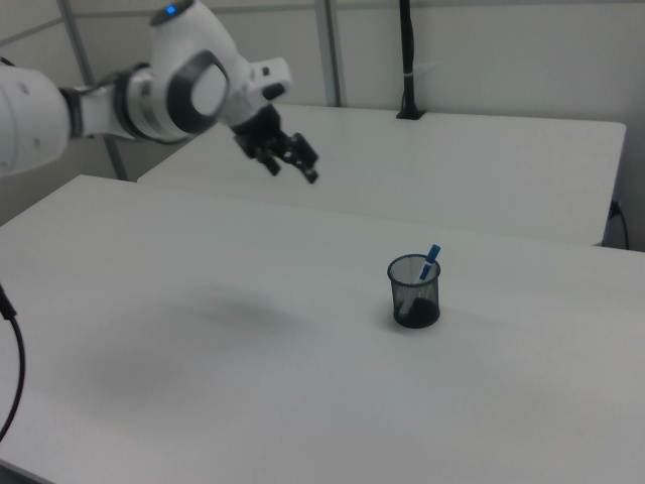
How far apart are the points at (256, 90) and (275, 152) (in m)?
0.12
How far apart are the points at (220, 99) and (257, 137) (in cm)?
13.1
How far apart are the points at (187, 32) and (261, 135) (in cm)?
19.7
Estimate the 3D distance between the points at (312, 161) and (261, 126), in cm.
10.0
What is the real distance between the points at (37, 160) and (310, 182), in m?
0.47
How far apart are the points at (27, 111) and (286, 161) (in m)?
0.45
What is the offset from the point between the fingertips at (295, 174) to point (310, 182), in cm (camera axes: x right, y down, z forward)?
2.7, 1.6, -3.9
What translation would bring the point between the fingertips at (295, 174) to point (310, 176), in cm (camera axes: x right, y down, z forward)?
2.7, 0.8, -4.6
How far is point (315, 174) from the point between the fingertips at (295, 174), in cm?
5.5
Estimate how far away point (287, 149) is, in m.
0.98
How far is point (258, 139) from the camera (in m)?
0.93
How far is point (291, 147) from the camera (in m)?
0.93
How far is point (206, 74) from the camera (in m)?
0.78
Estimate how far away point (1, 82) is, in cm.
57.8
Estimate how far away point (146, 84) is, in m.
0.78
